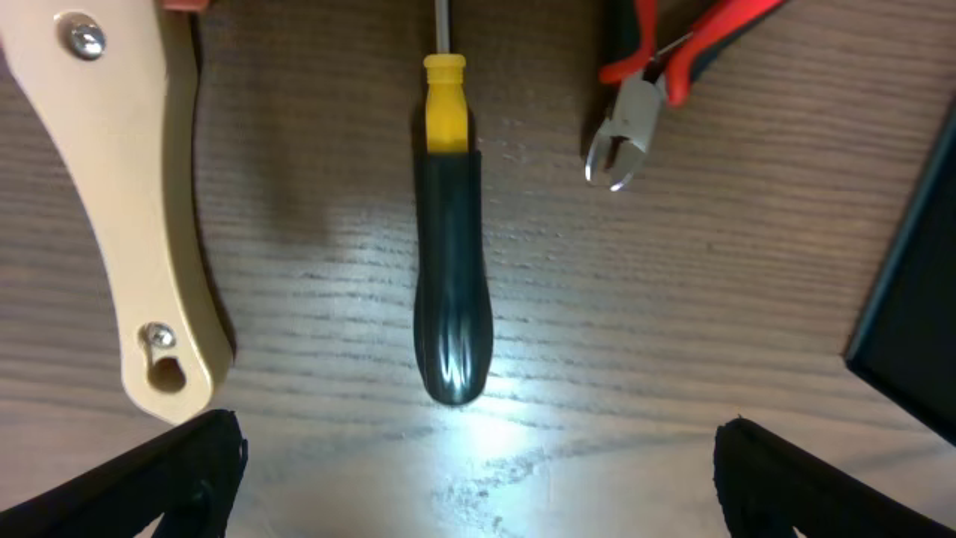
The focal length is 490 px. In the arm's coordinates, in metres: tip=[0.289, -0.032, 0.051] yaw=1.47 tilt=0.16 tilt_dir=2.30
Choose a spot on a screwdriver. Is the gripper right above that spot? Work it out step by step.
Screwdriver: pixel (453, 301)
Going straight down, the gripper lands at: (461, 340)
Gap right in the image ≈ -0.002 m
Gap up in the image ≈ 0.012 m
Image right, in the arm's axes = (cos(yaw), sin(yaw)) = (cos(1.47), sin(1.47)) = (0.101, 0.995)
Image up, in the arm's axes = (-sin(yaw), cos(yaw)) = (-0.995, 0.101)
Move = gap right × image right + gap up × image up = -0.002 × (0.101, 0.995) + 0.012 × (-0.995, 0.101) = (-0.012, -0.001) m
New position = tip + move = (0.289, -0.032) + (-0.012, -0.001) = (0.277, -0.033) m
Distance to move = √((-0.012)² + (-0.001)²) = 0.012 m
Lined up (within 0.02 m)? 0.012 < 0.02, so yes
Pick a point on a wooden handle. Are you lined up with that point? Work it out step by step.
Wooden handle: pixel (111, 102)
Going straight down, the gripper lands at: (461, 340)
Gap right in the image ≈ -0.084 m
Gap up in the image ≈ 0.063 m
Image right, in the arm's axes = (cos(yaw), sin(yaw)) = (cos(1.47), sin(1.47)) = (0.101, 0.995)
Image up, in the arm's axes = (-sin(yaw), cos(yaw)) = (-0.995, 0.101)
Move = gap right × image right + gap up × image up = -0.084 × (0.101, 0.995) + 0.063 × (-0.995, 0.101) = (-0.071, -0.077) m
New position = tip + move = (0.289, -0.032) + (-0.071, -0.077) = (0.218, -0.109) m
Distance to move = √((-0.071)² + (-0.077)²) = 0.105 m
Lined up (within 0.02 m)? 0.105 ≥ 0.02, so no
